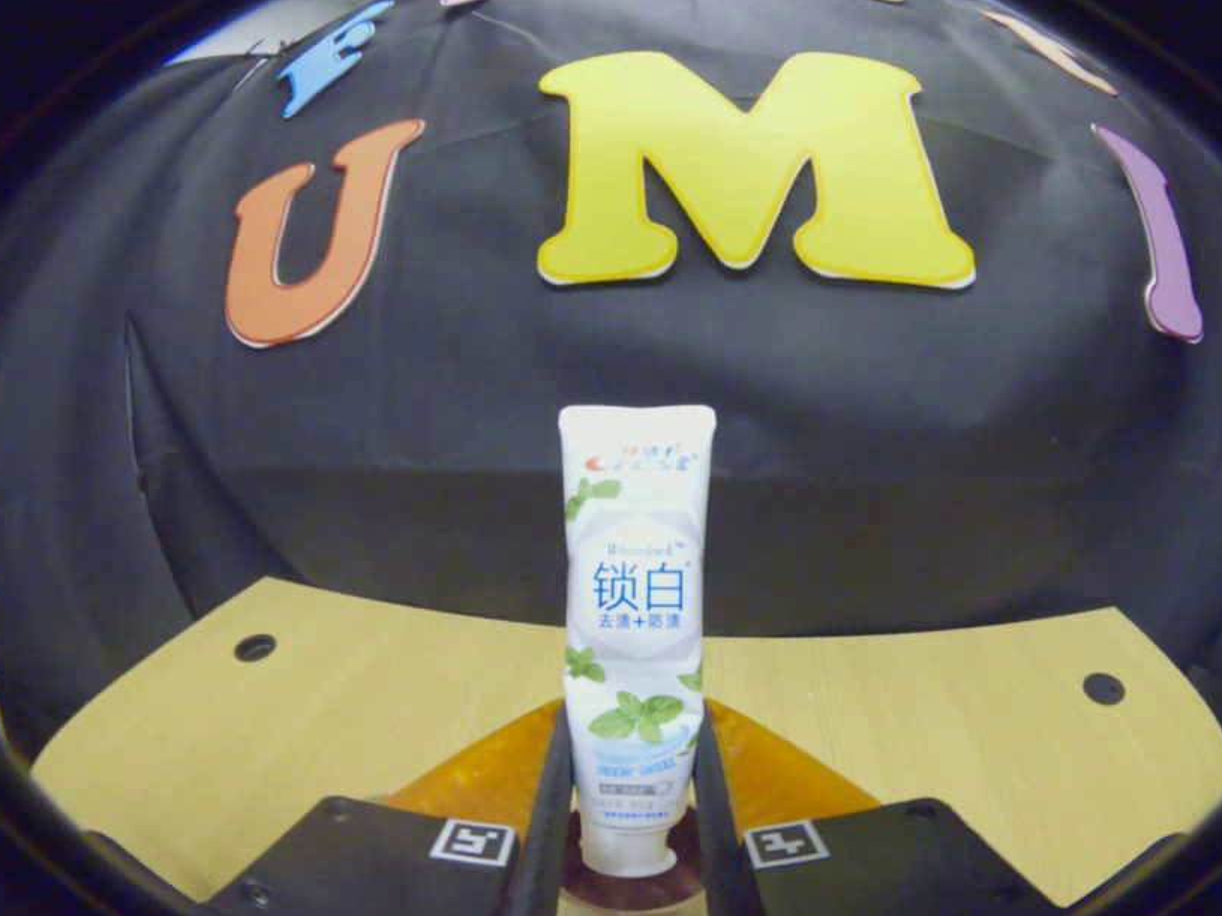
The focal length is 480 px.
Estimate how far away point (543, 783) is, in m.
0.092
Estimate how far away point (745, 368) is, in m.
0.344
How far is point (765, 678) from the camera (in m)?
0.357
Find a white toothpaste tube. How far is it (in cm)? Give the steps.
Position in the image: (631, 449)
Opposite edges: (567, 642), (700, 642)
Span in the image = 700 - 567 = 133 px
True span ≈ 3.3 cm
Distance from the camera = focal length * true span / span in the image = 480 * 3.3 / 133 = 11.9 cm
